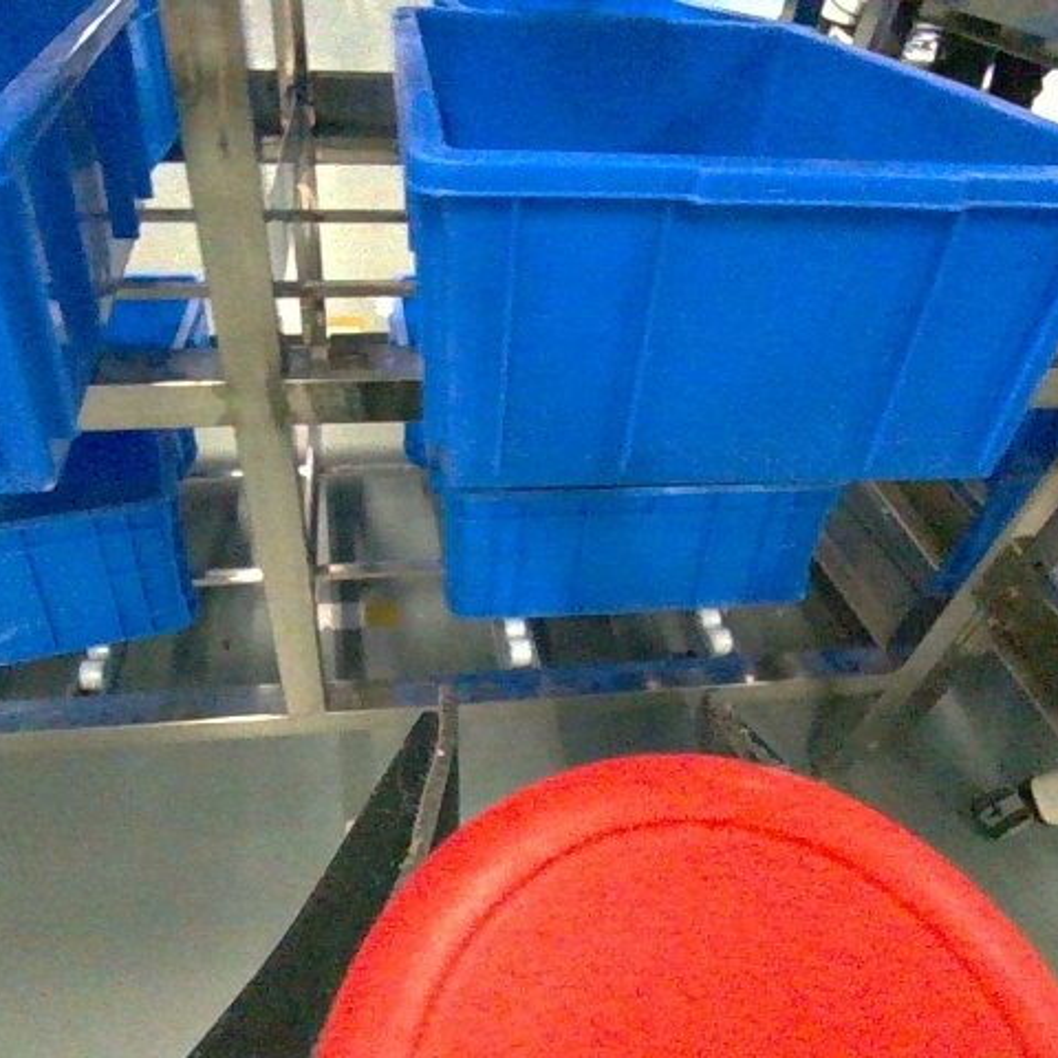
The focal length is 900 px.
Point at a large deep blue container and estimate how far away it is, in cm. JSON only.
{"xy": [543, 552], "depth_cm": 92.8}
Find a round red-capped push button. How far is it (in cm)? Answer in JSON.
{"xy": [644, 904], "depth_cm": 6.3}
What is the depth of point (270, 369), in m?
0.559
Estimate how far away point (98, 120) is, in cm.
60.9
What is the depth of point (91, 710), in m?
0.866
